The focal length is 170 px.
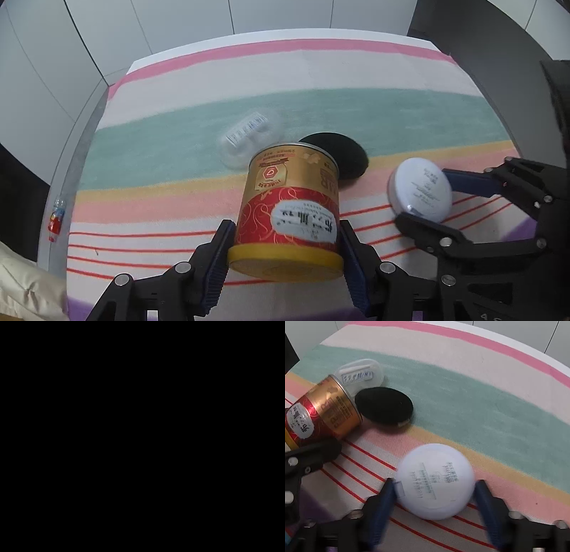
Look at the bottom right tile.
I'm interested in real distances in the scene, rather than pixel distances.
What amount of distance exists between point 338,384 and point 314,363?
0.535 ft

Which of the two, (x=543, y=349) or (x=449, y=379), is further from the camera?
(x=543, y=349)

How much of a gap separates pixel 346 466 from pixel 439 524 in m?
0.09

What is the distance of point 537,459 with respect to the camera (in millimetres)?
121

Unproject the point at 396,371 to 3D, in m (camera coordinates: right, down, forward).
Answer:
(-0.034, -0.072, 0.173)

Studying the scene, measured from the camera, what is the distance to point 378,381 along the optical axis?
156mm

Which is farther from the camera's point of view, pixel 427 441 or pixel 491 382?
pixel 491 382

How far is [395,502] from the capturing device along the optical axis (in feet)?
0.35

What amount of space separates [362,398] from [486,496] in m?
0.12

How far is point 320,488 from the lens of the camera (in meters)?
0.11

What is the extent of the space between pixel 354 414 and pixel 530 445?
14.9 cm

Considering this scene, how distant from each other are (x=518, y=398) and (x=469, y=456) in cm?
8.7

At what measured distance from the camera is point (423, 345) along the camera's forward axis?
19.8 centimetres

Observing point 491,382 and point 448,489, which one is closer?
point 448,489

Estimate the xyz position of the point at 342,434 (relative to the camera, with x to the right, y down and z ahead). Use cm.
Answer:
(-6.6, -0.1, 11.9)

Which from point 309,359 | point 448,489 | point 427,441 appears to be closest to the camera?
point 448,489

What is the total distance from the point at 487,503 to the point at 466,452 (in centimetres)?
4.9

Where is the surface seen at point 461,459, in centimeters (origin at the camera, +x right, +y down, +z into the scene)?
(2.3, 1.5, 11.0)

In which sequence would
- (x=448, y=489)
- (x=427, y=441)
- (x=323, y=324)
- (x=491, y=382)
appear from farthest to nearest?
(x=323, y=324) > (x=491, y=382) > (x=427, y=441) > (x=448, y=489)

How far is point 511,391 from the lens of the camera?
0.16m

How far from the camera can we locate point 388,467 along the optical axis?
0.12 m

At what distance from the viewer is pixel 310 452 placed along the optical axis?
0.09 meters

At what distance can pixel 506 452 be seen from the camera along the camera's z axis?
0.410ft
